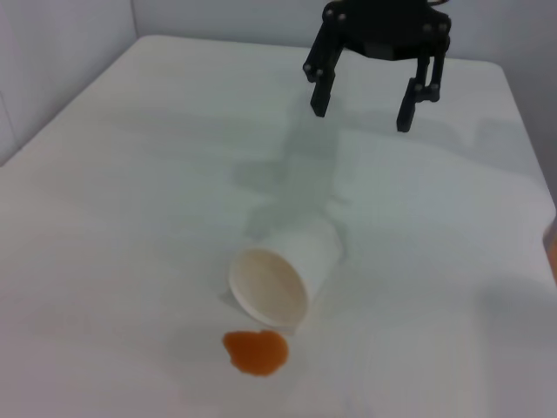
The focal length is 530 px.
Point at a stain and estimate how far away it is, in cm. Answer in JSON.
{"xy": [258, 353], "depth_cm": 39.9}
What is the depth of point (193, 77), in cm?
78.8
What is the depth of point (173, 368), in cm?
38.6
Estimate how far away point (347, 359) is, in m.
0.397
